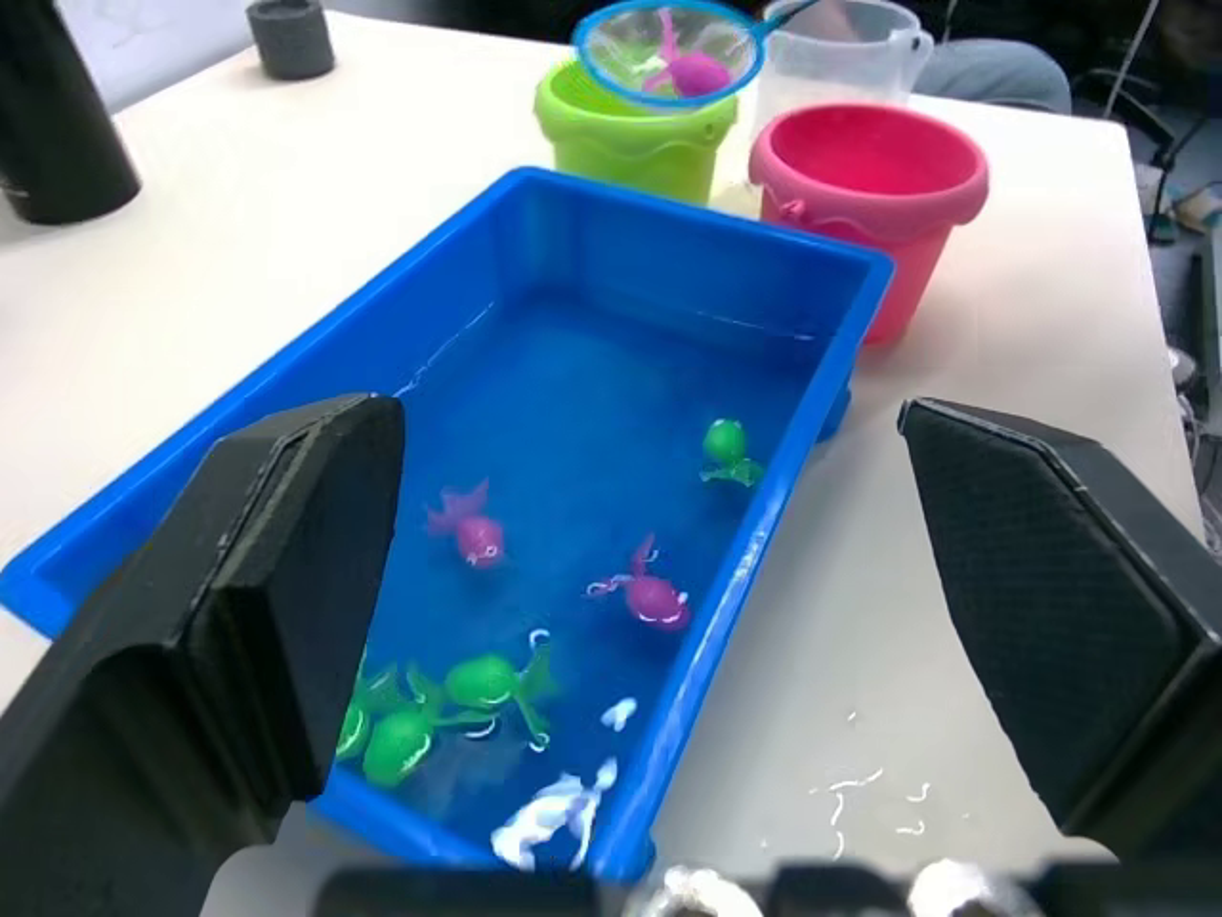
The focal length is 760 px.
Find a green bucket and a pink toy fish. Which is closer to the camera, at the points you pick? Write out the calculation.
Green bucket: pixel (617, 142), depth ≈ 38.2 cm
Pink toy fish: pixel (478, 535), depth ≈ 29.4 cm
Compare the depths: 29.4 < 38.2
Closer to the camera: pink toy fish
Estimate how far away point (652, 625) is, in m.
0.27
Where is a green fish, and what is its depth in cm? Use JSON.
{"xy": [485, 682], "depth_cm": 24.4}
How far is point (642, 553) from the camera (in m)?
0.29
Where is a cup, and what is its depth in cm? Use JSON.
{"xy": [881, 176], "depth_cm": 40.7}
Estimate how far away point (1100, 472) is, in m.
0.07
